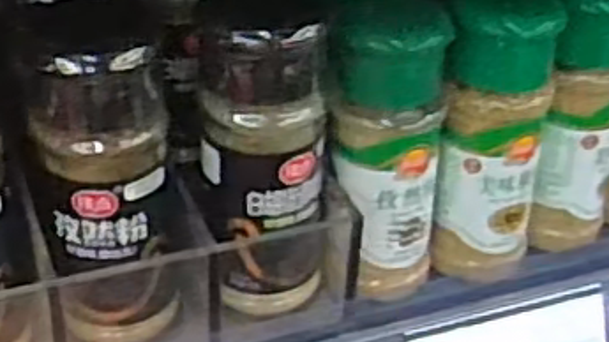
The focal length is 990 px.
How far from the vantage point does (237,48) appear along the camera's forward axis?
27.8 centimetres

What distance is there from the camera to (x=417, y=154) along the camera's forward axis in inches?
12.51

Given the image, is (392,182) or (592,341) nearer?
(392,182)

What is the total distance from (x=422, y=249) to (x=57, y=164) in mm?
132

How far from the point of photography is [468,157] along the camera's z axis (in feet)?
1.078

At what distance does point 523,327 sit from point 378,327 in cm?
5.7

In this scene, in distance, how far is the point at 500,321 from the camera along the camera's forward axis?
1.159 ft

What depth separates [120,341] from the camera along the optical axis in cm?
31.3

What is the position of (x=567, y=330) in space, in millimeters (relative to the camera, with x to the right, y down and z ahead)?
(96, 59, 363)

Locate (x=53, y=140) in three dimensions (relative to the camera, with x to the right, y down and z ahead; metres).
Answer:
(-0.070, -0.009, 0.276)

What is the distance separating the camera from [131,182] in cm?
28.3

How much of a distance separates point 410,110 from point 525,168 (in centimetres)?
4.8

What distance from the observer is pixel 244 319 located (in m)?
0.326

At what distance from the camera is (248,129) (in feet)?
0.968

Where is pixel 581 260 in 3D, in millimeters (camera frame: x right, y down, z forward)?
(104, 33, 371)

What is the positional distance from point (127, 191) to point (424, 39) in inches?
3.94

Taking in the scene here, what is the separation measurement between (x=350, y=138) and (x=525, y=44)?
2.44 inches

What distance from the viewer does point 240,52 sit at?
10.98 inches
